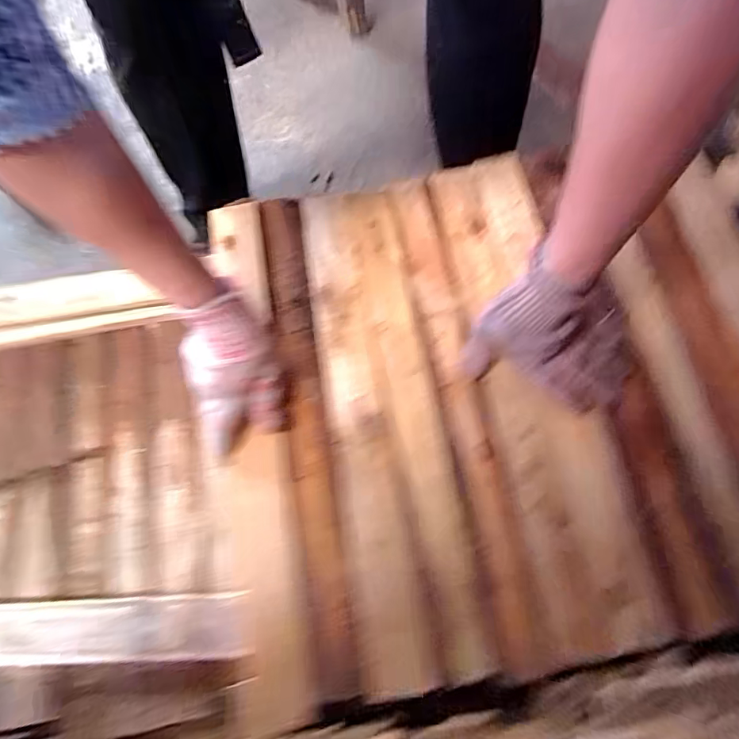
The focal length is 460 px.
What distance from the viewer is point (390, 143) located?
875 mm

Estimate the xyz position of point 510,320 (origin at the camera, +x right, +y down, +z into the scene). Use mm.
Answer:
(120, -42, 390)

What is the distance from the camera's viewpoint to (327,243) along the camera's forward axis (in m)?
0.51

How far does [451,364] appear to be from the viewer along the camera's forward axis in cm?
45.8

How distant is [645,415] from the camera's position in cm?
43.3

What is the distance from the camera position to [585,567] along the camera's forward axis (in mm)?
399

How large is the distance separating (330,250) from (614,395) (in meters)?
0.33

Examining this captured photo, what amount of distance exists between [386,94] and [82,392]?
0.80 m

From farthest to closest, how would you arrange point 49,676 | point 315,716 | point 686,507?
point 49,676 > point 686,507 > point 315,716

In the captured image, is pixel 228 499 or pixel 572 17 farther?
pixel 572 17

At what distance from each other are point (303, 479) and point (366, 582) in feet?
0.35

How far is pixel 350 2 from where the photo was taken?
91.0cm

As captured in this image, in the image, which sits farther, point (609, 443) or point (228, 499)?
point (228, 499)

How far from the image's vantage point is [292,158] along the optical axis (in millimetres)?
883

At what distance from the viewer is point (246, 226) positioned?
512 mm

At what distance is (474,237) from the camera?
0.50 meters

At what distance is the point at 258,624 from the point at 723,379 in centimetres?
49.5

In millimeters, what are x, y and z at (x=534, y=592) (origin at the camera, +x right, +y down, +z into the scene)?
(141, 192, 394)

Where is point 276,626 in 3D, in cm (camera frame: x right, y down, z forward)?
(-8.1, 22.5, 40.1)

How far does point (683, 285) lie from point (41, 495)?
71.9 centimetres

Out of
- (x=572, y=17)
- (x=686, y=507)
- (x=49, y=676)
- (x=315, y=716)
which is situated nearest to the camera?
(x=315, y=716)

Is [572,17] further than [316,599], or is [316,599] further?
[572,17]
